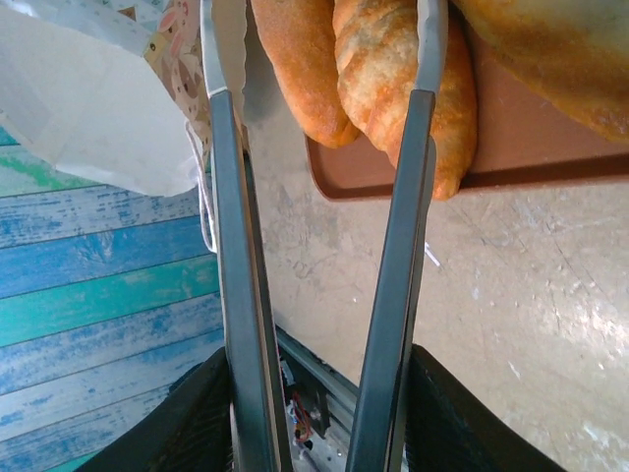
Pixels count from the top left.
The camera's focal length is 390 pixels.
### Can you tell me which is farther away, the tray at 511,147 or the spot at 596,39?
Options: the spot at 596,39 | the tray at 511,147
the tray at 511,147

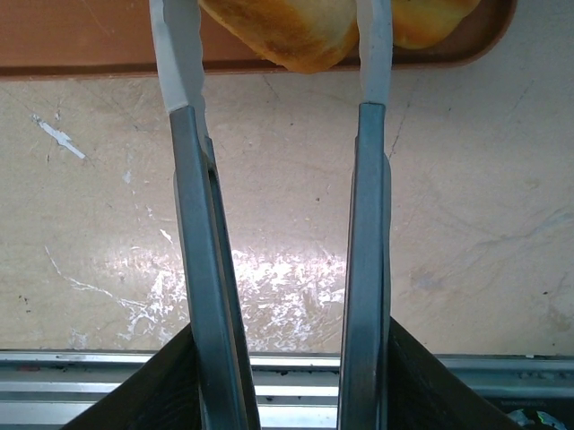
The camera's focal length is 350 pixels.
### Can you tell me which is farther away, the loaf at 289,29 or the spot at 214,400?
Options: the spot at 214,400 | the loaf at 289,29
the loaf at 289,29

